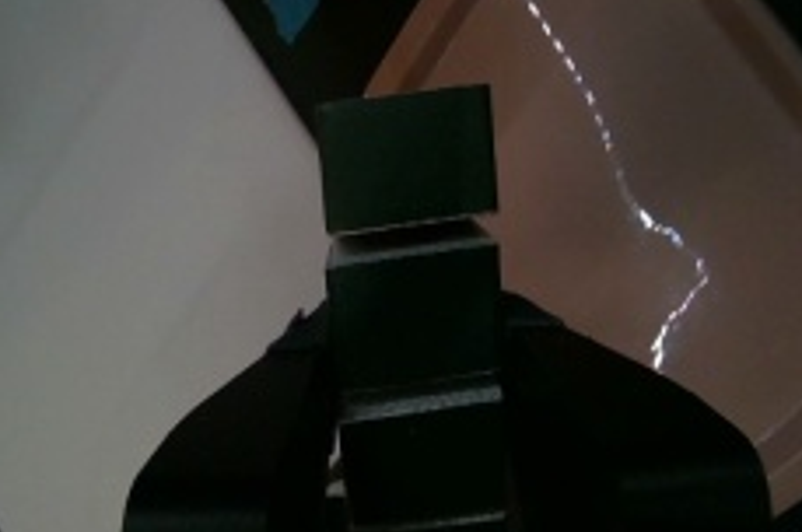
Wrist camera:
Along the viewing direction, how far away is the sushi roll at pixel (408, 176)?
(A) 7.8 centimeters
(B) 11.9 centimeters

B

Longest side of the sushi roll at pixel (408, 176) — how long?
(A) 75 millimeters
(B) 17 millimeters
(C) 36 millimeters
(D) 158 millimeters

C

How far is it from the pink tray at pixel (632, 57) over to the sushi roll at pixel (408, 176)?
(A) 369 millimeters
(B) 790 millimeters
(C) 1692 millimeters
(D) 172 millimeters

D

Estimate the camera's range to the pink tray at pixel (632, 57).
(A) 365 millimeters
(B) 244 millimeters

B

